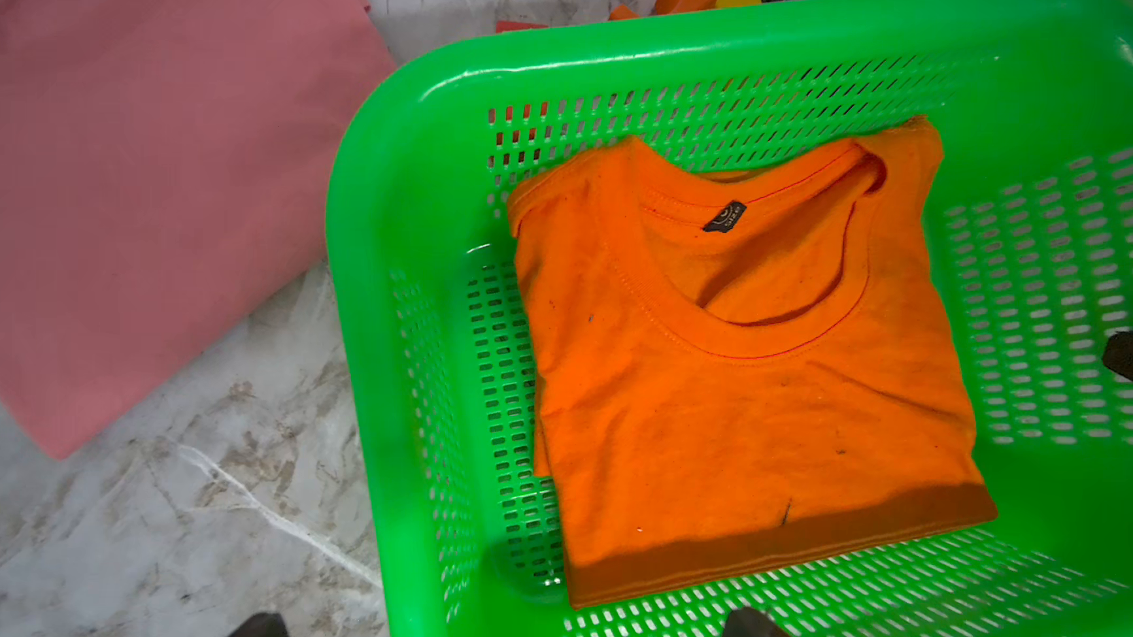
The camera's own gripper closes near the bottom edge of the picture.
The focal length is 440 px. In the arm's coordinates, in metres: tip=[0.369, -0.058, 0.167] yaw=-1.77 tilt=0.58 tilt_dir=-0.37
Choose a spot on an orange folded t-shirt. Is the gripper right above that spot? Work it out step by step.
Orange folded t-shirt: pixel (739, 385)
Going straight down, the gripper lands at: (482, 510)
Error right in the picture ≈ 0.135 m
Error up in the picture ≈ 0.061 m
Picture right, in the arm's axes = (cos(yaw), sin(yaw)) = (cos(-1.77), sin(-1.77)) = (-0.198, -0.980)
Picture up, in the arm's axes = (-sin(yaw), cos(yaw)) = (0.980, -0.198)
Move = error right × picture right + error up × picture up = 0.135 × (-0.198, -0.980) + 0.061 × (0.980, -0.198) = (0.033, -0.144) m
Goal = tip + move = (0.369, -0.058) + (0.033, -0.144) = (0.402, -0.202) m
Distance to move = √(0.033² + (-0.144)²) = 0.148 m
Lined up (within 0.02 m)? 0.148 ≥ 0.02, so no
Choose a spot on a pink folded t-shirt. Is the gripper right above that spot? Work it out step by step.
Pink folded t-shirt: pixel (94, 181)
Going straight down, the gripper lands at: (482, 510)
Error right in the picture ≈ -0.204 m
Error up in the picture ≈ 0.163 m
Picture right, in the arm's axes = (cos(yaw), sin(yaw)) = (cos(-1.77), sin(-1.77)) = (-0.198, -0.980)
Picture up, in the arm's axes = (-sin(yaw), cos(yaw)) = (0.980, -0.198)
Move = error right × picture right + error up × picture up = -0.204 × (-0.198, -0.980) + 0.163 × (0.980, -0.198) = (0.200, 0.168) m
Goal = tip + move = (0.369, -0.058) + (0.200, 0.168) = (0.569, 0.110) m
Distance to move = √(0.200² + 0.168²) = 0.261 m
Lined up (within 0.02 m)? 0.261 ≥ 0.02, so no
